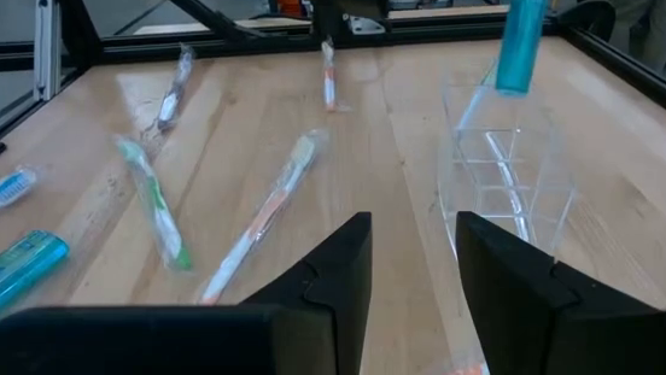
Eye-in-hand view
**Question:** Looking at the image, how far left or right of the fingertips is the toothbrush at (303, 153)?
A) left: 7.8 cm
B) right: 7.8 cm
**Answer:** A) left: 7.8 cm

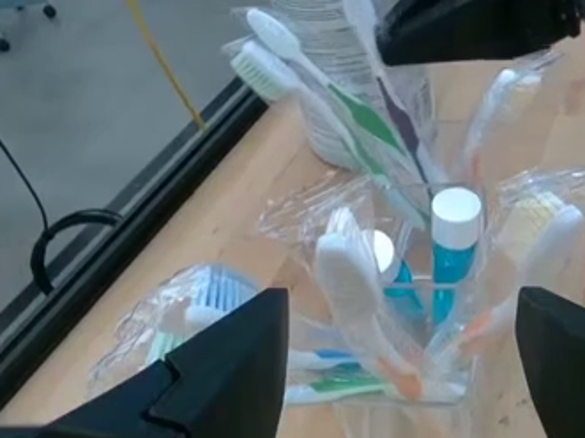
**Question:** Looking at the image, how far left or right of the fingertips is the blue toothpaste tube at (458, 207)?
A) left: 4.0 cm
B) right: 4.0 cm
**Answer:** B) right: 4.0 cm

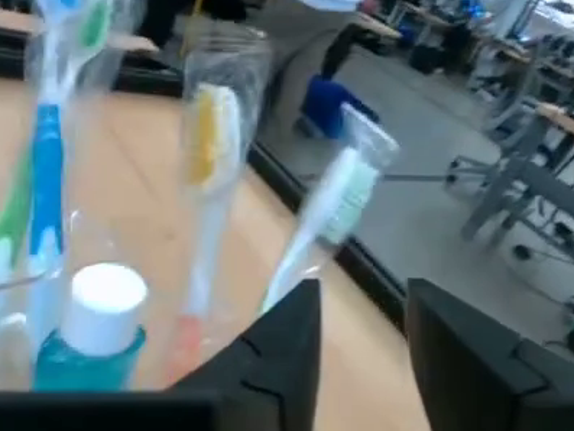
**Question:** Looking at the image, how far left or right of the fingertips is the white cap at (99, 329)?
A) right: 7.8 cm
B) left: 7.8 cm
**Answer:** B) left: 7.8 cm

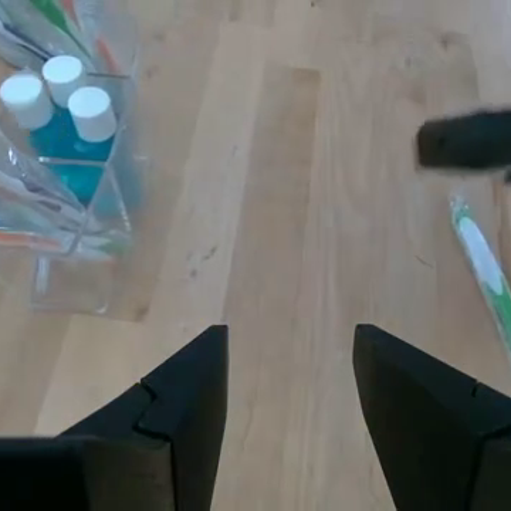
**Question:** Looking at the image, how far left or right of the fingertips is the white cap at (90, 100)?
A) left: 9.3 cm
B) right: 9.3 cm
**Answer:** A) left: 9.3 cm

